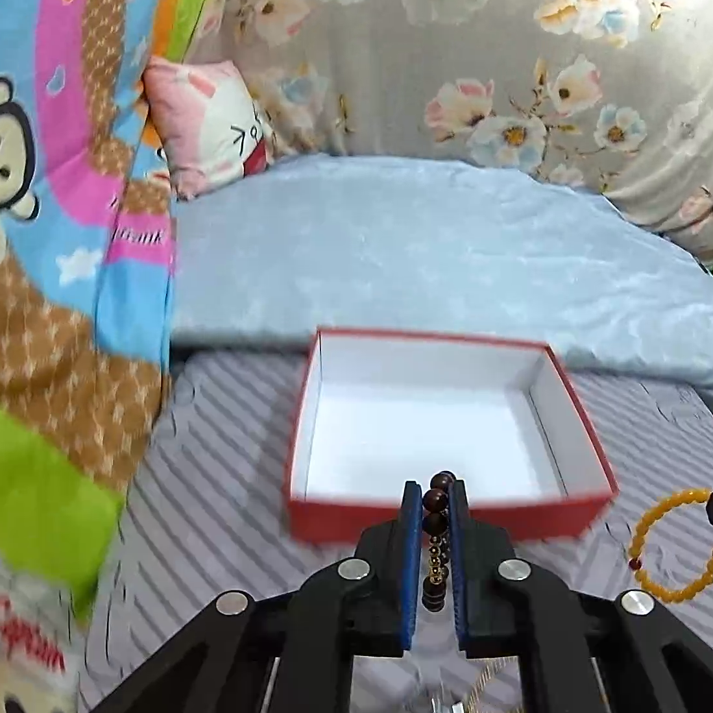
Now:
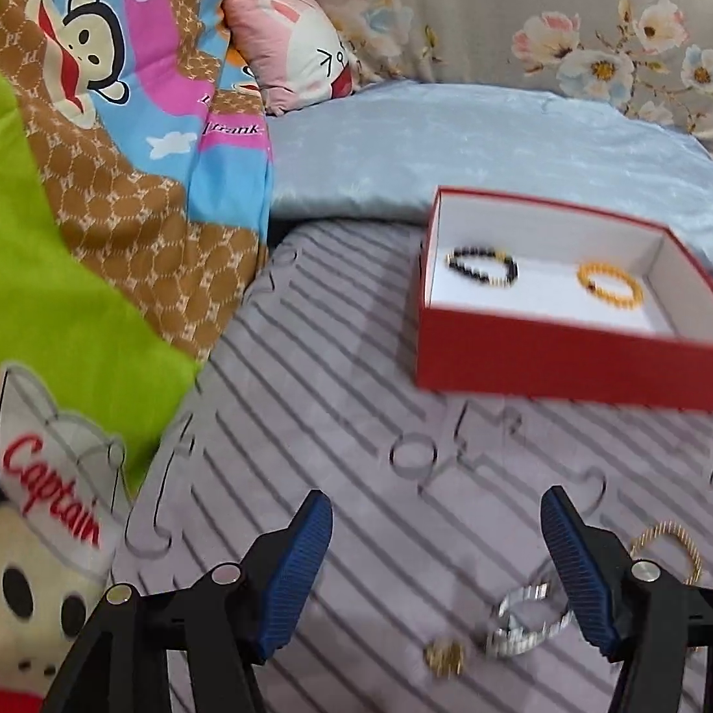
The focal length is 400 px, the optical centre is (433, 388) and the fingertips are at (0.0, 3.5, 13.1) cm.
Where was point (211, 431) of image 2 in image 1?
[136, 579]
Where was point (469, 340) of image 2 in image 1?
[331, 517]
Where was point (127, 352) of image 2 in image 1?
[57, 503]
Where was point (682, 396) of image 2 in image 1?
[544, 530]
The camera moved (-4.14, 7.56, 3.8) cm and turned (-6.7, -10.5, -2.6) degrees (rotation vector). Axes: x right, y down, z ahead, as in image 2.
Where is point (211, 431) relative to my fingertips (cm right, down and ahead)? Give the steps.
Same point in image 1: (136, 579)
Lens distortion: too large to triangulate
Estimated depth ≈ 21.2 cm
Right of the camera ≈ -13.3 cm
Down from the camera ≈ 2.5 cm
Offset = (right, down, depth) - fingertips = (-13.3, 2.5, 21.2) - (0.0, 3.5, 13.1) = (-13.3, -1.0, 8.1) cm
If I closed now, would that point be between the fingertips? no
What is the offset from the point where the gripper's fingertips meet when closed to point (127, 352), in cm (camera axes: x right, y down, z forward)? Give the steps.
Same point in image 1: (57, 503)
Lens distortion: too large to triangulate
Estimated depth ≈ 22.5 cm
Right of the camera ≈ -22.1 cm
Down from the camera ≈ -2.6 cm
Offset = (right, down, depth) - fingertips = (-22.1, -2.6, 22.5) - (0.0, 3.5, 13.1) = (-22.1, -6.1, 9.4) cm
If I closed now, would that point be between the fingertips? no
